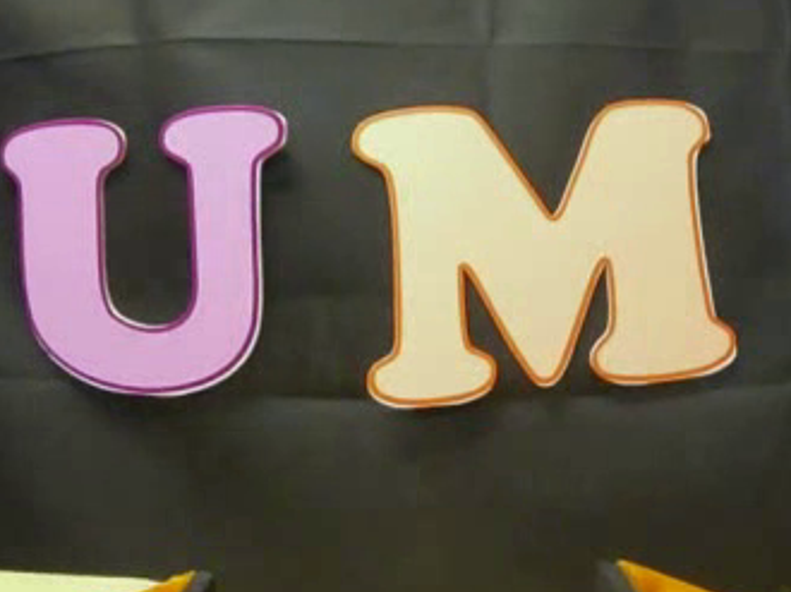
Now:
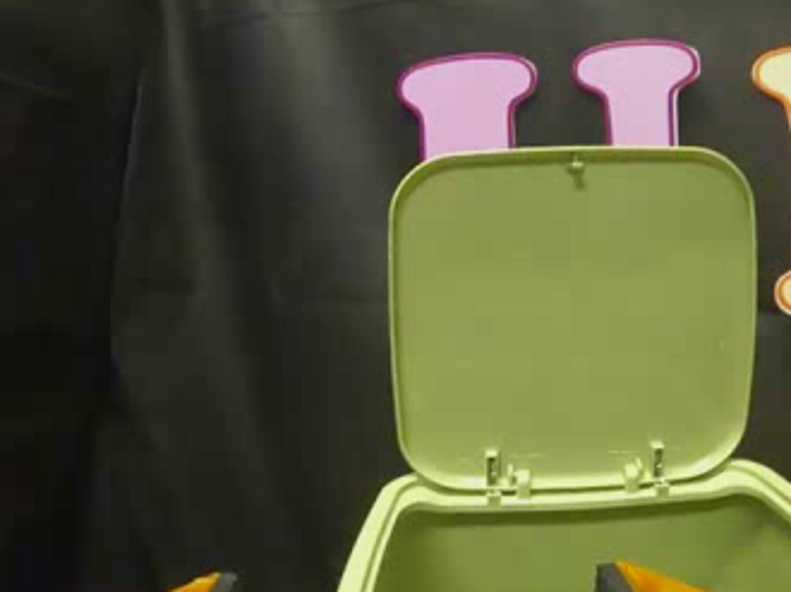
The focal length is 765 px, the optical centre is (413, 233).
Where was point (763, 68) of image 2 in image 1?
[364, 134]
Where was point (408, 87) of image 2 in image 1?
[9, 153]
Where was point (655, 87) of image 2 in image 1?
[238, 157]
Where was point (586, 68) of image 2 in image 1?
[172, 136]
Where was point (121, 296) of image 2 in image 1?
out of view
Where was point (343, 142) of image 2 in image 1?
out of view
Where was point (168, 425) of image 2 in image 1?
out of view
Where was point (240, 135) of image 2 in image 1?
out of view
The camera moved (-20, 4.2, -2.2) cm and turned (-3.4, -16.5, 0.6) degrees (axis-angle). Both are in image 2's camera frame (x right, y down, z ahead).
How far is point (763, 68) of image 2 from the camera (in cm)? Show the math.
In image 1: (364, 134)
Lens distortion: too large to triangulate
Estimated depth ~ 69.3 cm
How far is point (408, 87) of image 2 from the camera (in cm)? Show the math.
In image 1: (9, 153)
Lens distortion: too large to triangulate
Estimated depth ~ 81.6 cm
